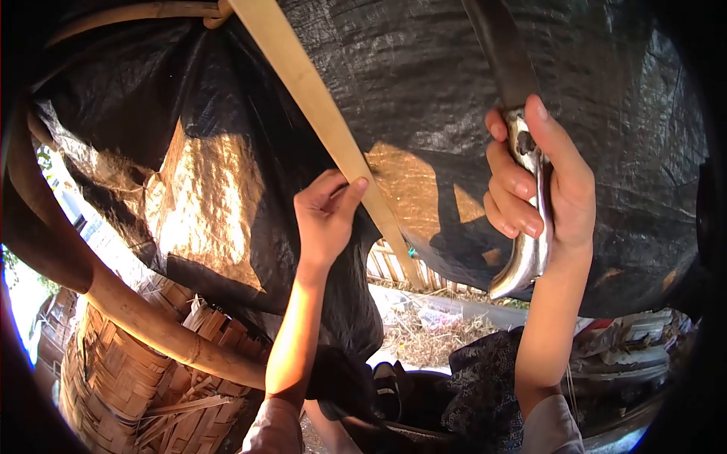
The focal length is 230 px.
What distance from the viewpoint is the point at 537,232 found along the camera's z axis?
99 millimetres

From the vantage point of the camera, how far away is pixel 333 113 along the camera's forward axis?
0.19 meters

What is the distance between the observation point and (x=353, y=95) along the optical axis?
0.45m

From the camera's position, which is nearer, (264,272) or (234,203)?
(234,203)

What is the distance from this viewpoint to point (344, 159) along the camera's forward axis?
231 mm

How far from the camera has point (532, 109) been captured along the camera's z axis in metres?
0.07

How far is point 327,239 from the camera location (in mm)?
245

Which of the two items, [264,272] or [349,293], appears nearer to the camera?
[264,272]

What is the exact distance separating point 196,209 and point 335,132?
436mm

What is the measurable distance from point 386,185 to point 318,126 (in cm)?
43.4

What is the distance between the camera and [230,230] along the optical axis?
1.542 ft

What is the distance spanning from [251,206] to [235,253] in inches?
4.76

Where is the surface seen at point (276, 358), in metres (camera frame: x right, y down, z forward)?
(-0.116, 0.197, 0.267)

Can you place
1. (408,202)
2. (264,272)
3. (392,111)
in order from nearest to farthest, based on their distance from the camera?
(392,111) < (264,272) < (408,202)

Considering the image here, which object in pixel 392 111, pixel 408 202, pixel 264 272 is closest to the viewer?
pixel 392 111

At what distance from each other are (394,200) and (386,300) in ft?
3.07

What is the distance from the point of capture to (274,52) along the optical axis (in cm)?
13.1

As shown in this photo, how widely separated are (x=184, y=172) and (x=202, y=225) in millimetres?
135

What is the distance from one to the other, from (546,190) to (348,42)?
43.2cm

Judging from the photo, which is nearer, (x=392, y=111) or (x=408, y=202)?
(x=392, y=111)

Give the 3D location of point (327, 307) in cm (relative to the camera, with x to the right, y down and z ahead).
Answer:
(-8.6, 24.8, 60.5)

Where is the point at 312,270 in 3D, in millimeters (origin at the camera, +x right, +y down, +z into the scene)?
(-53, 60, 255)

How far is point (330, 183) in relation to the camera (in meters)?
0.25
